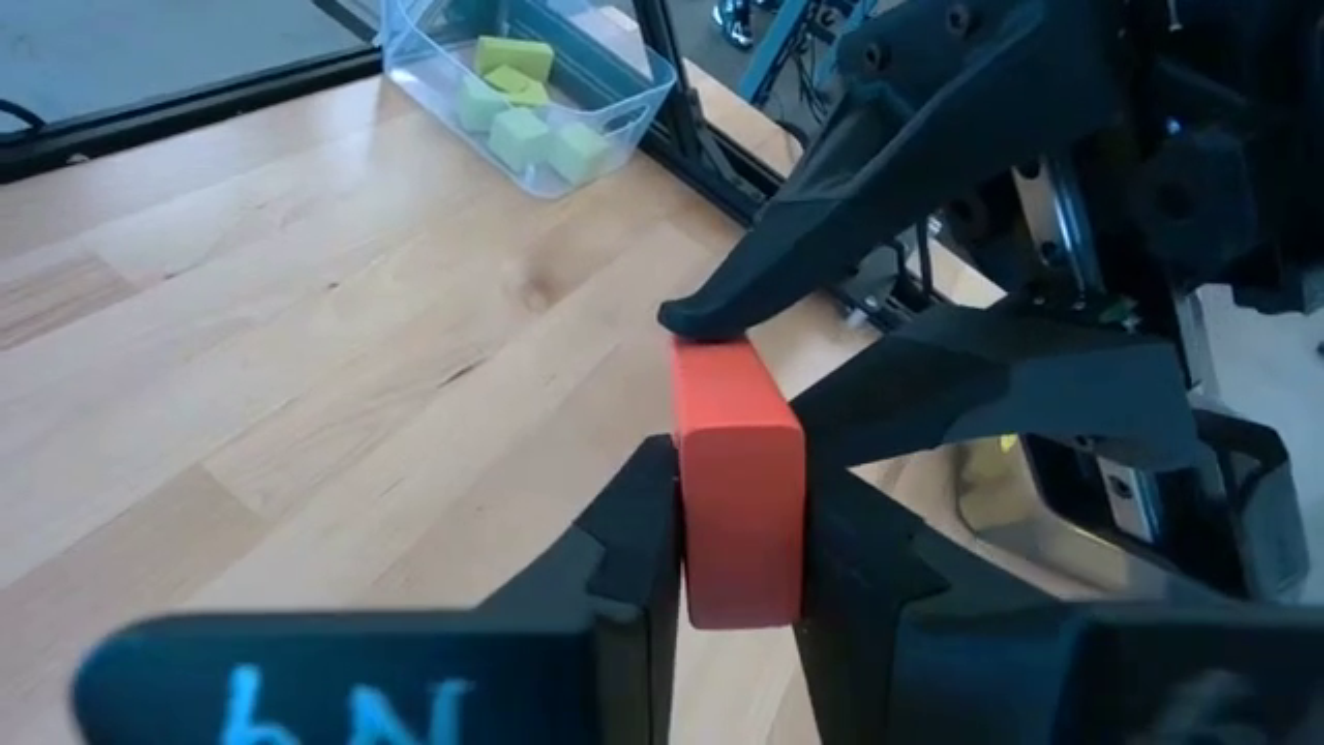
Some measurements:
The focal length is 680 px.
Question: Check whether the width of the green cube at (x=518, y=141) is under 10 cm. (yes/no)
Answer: yes

